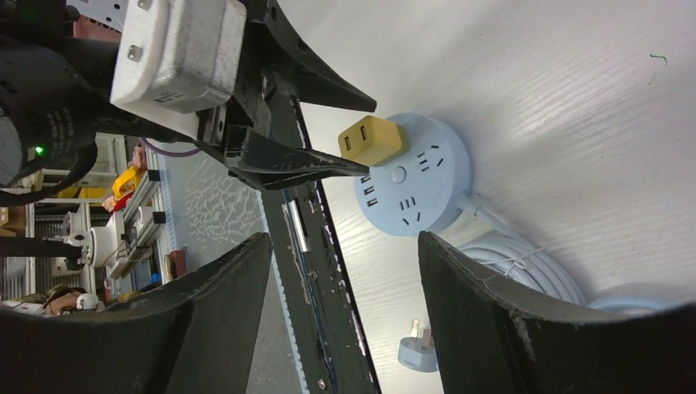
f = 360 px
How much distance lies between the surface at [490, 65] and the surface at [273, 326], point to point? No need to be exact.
~410 mm
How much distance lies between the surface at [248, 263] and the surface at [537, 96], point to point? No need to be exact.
~242 mm
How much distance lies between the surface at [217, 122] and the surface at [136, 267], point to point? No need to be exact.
~956 mm
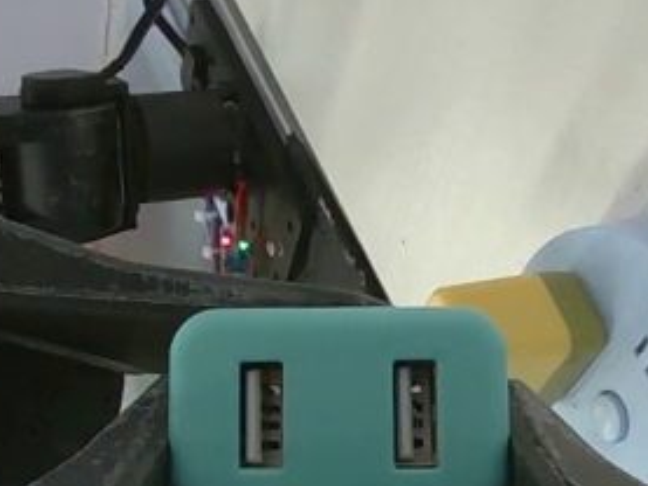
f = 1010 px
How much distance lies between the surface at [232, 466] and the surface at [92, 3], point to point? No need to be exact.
~811 mm
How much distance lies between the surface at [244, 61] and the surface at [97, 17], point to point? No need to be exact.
~344 mm
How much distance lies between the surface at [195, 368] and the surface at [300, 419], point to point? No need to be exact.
~14 mm
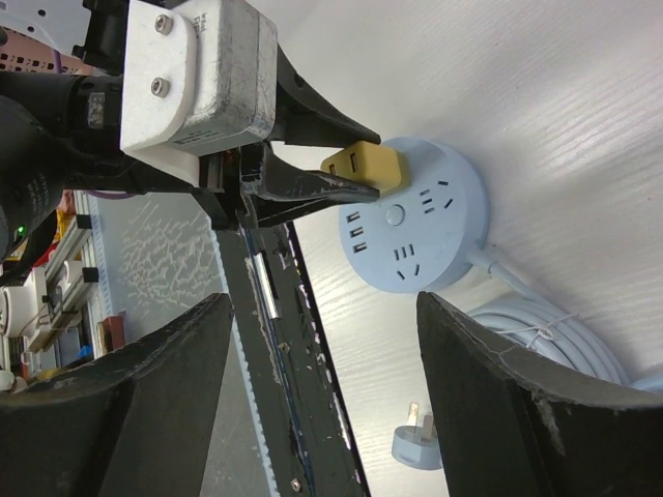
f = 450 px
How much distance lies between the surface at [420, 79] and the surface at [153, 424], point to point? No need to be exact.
~310 mm
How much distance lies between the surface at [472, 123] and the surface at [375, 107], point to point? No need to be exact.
~89 mm
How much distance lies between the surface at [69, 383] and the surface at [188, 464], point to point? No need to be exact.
~41 mm
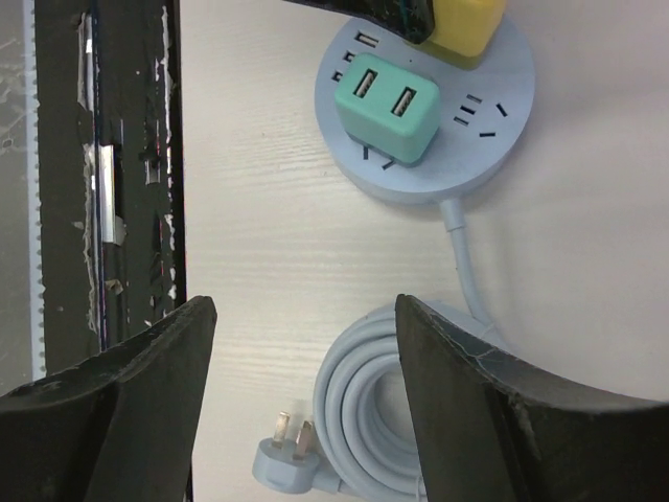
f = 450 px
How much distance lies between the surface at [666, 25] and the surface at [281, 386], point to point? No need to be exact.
~281 mm
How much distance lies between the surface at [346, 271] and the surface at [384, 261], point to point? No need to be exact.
~23 mm
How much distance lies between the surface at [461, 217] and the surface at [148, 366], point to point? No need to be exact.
~181 mm
